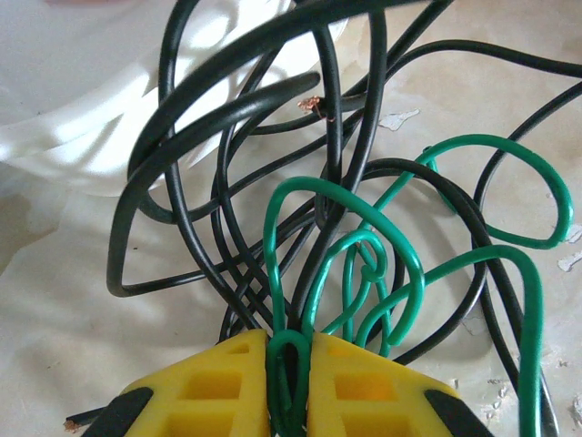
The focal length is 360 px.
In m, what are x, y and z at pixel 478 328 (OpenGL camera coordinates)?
(0.064, -0.035, -0.116)

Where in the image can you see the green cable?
[369, 274]

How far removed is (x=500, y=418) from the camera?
110 mm

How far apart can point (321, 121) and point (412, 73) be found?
0.04 metres

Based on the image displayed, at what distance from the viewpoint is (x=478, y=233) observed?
9.3 cm

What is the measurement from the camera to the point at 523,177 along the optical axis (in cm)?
12.8

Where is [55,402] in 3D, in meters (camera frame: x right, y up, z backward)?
(-0.078, -0.061, -0.120)

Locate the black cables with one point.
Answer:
(183, 137)

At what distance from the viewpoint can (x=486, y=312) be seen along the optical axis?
0.382 ft

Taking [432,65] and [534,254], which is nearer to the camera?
[534,254]

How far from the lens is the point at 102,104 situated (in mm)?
71

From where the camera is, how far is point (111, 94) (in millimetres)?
71

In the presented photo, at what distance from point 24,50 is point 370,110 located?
6.46 inches

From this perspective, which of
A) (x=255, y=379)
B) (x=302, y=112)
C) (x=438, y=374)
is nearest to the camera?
(x=255, y=379)

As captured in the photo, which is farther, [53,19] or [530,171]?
[53,19]

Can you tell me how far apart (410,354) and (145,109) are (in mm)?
105

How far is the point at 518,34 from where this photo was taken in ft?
0.47

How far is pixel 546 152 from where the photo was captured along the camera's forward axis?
0.426 feet

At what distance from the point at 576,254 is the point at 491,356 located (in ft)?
0.15
